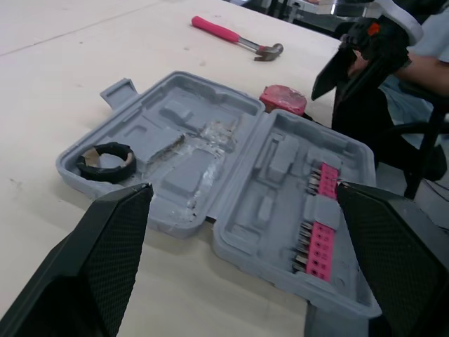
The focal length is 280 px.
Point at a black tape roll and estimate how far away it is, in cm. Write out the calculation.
Position in the image: (88, 161)
Endpoints: (76, 162), (135, 162)
Span in the image = 135 − 76 = 59 px
Real span ≈ 4.4 cm
Depth = focal length × real span / span in the image = 280 × 4.4 / 59 = 20.9 cm
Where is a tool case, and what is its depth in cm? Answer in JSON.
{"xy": [239, 165], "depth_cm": 24.5}
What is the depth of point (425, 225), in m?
0.06
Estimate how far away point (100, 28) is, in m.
0.43
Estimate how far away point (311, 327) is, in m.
0.17
